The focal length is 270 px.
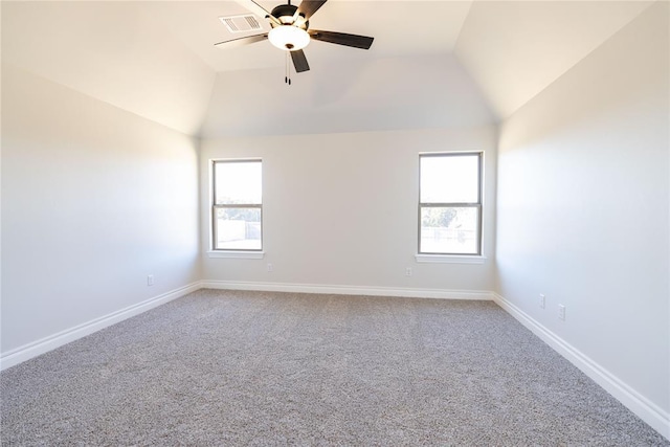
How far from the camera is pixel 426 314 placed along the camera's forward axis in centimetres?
319

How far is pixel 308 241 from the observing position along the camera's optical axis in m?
4.07

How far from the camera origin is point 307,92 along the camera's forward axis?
3.45 m

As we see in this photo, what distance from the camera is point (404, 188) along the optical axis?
150 inches

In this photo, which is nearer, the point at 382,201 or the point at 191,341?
the point at 191,341

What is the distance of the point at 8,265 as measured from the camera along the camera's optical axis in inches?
81.7

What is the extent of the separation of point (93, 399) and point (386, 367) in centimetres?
202

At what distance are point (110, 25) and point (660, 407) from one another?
475 cm

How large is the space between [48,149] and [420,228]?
4.12 m

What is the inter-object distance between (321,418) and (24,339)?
2.55 meters

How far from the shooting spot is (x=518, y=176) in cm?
303

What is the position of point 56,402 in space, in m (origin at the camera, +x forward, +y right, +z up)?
(1.70, -1.79, -1.15)

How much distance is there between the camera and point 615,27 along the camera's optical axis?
1.74m

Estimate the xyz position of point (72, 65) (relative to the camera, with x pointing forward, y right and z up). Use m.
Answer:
(2.33, -2.30, 1.39)

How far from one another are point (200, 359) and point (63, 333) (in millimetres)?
1407

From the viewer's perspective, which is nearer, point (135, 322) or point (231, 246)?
point (135, 322)

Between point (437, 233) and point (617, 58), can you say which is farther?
point (437, 233)

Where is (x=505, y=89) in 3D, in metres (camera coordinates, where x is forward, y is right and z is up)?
(2.89, 1.86, 1.46)

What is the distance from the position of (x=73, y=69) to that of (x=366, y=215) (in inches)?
135

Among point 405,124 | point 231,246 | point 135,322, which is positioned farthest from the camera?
point 231,246

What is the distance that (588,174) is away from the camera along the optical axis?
200 cm

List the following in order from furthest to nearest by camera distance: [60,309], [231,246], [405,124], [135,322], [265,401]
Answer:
1. [231,246]
2. [405,124]
3. [135,322]
4. [60,309]
5. [265,401]

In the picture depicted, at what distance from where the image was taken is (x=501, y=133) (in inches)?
135
